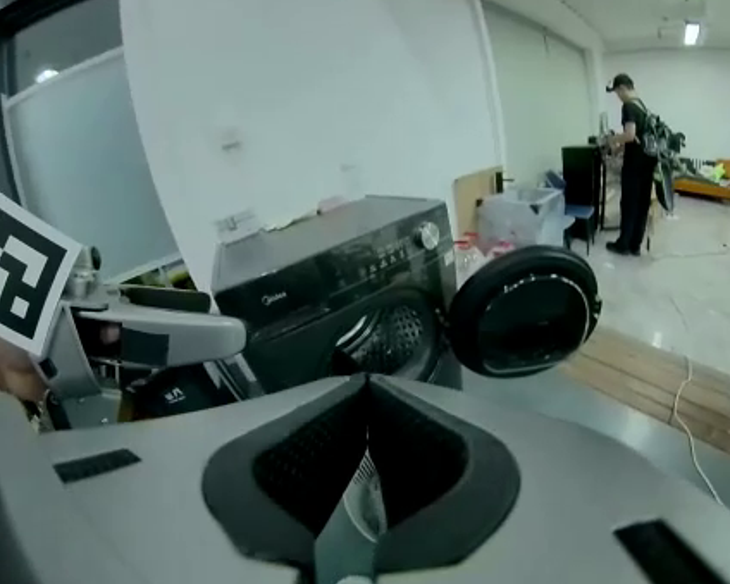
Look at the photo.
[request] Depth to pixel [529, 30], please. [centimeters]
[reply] 171.5
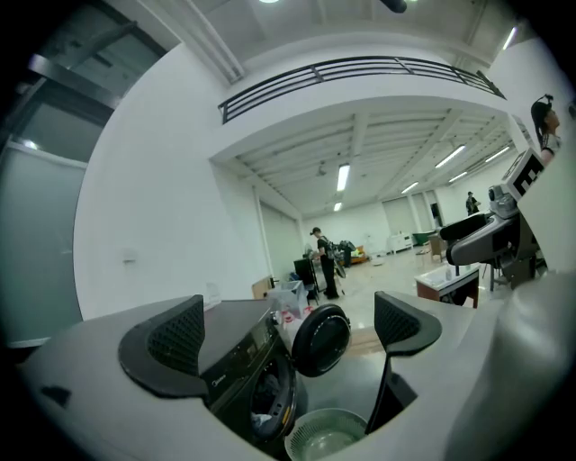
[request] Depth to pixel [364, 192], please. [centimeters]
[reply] 458.8
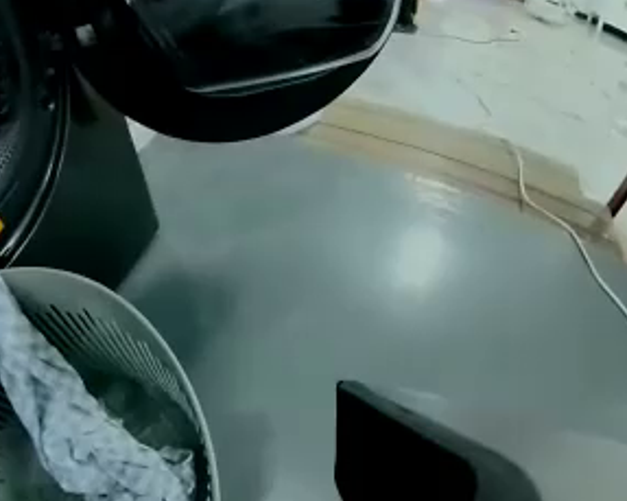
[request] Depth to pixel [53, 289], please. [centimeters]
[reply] 23.7
